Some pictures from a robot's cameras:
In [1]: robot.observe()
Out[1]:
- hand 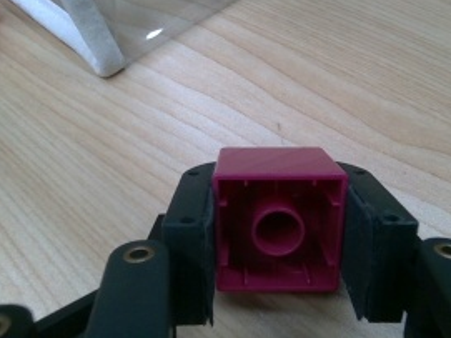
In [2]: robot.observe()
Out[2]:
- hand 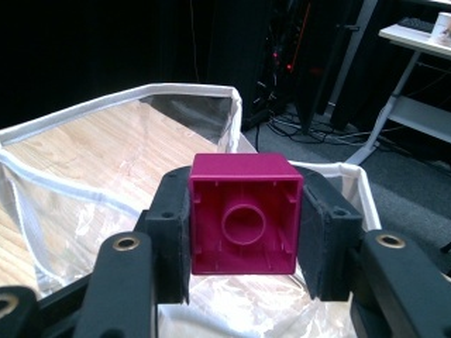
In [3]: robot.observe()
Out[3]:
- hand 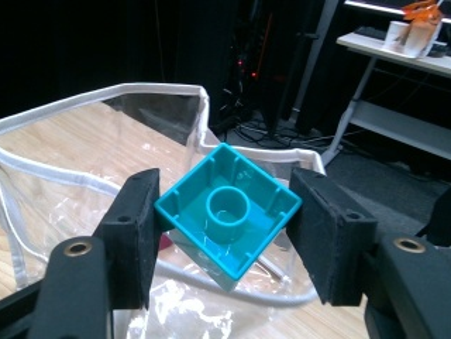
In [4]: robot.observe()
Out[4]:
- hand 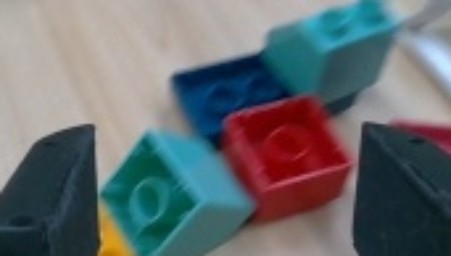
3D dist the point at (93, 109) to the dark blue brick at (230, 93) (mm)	53
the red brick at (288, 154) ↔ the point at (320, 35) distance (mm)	40
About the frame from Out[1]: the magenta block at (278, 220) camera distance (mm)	86
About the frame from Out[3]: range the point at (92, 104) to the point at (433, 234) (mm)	979
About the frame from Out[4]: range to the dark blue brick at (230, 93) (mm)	215
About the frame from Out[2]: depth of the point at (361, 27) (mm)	1768
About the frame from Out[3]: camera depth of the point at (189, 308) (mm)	342
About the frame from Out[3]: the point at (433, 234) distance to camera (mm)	911
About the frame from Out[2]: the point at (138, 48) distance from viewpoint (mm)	1505
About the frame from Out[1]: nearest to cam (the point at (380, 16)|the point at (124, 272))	point at (124, 272)
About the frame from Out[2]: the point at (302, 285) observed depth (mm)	379
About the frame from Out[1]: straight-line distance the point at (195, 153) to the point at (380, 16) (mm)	110
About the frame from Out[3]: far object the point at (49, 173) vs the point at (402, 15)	point at (402, 15)
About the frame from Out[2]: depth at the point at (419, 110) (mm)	1699
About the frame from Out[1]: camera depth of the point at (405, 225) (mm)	64
